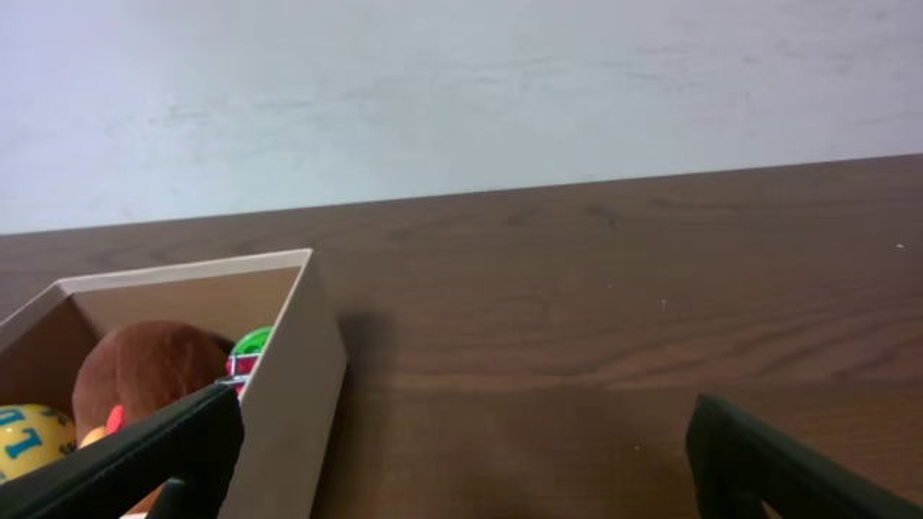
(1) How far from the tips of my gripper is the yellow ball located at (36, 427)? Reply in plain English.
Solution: Estimated at 261 mm.
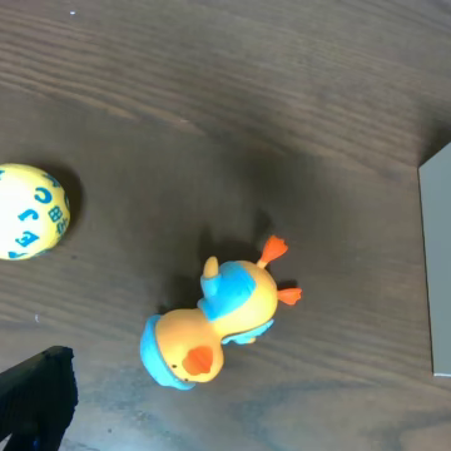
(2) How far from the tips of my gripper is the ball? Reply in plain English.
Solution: Estimated at 223 mm.
